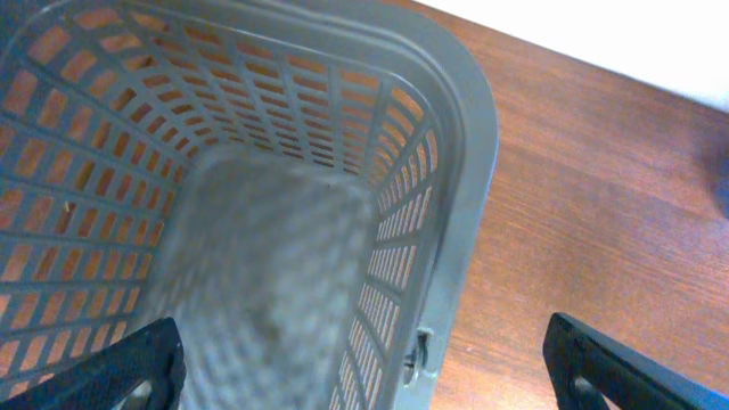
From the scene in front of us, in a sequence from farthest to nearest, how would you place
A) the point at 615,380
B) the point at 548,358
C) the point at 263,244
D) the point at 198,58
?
1. the point at 263,244
2. the point at 198,58
3. the point at 548,358
4. the point at 615,380

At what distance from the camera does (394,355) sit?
181 millimetres

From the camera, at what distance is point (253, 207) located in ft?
1.415

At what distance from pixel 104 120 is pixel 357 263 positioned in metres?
0.277

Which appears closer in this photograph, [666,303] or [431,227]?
[431,227]

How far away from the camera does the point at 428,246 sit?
178mm

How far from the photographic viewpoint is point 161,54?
0.917ft

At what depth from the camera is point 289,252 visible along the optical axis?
1.390 ft

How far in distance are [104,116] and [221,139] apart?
0.136 meters

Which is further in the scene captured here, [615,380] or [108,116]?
[108,116]

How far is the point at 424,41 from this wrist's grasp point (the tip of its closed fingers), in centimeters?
15.0

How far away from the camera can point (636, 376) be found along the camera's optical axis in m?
0.067

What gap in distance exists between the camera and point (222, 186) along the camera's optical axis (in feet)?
1.426

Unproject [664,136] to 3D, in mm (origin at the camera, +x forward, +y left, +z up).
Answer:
(485, -396, 93)

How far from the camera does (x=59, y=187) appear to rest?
0.276 meters

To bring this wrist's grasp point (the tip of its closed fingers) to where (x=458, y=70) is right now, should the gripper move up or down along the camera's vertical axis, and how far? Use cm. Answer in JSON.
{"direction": "up", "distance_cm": 10.1}

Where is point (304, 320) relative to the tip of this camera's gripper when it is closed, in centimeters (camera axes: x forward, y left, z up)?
(31.7, 6.7, -9.4)

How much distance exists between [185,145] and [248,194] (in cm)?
8.6

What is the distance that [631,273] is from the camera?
45.5 cm

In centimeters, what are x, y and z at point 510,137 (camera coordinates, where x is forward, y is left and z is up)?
(48.3, -19.0, 9.0)

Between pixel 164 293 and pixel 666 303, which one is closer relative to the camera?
pixel 164 293

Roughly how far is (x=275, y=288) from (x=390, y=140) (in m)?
0.231

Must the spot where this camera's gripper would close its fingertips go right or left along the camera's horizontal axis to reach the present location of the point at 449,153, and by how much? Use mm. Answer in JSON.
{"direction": "right", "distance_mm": 43}

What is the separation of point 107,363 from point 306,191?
1.210ft

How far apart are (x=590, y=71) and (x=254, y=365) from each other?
1.859 ft

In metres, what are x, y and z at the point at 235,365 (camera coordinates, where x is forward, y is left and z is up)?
(0.404, 0.143, -0.174)

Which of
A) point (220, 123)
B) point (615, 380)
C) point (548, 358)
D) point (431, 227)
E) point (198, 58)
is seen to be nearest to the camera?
point (615, 380)
